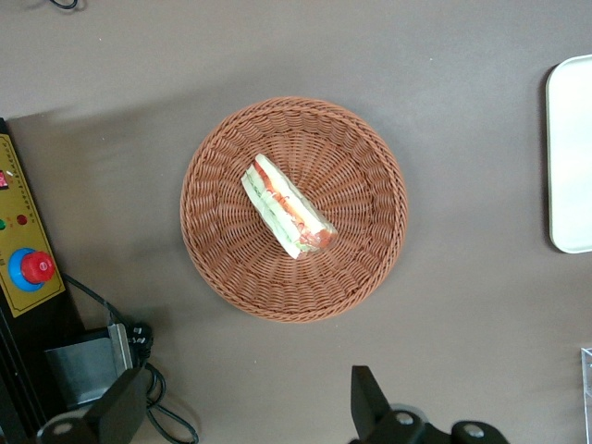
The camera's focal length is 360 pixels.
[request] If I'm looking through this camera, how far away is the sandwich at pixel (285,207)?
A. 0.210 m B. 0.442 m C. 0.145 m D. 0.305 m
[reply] B
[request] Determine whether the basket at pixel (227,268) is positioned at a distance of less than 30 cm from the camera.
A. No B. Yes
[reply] A
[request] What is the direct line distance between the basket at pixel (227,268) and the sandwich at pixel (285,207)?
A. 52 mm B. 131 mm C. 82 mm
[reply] B
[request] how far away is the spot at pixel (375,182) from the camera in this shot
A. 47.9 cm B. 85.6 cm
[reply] A
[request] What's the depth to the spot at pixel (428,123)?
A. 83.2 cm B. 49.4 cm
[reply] B
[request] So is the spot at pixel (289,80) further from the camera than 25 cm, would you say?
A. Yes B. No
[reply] A
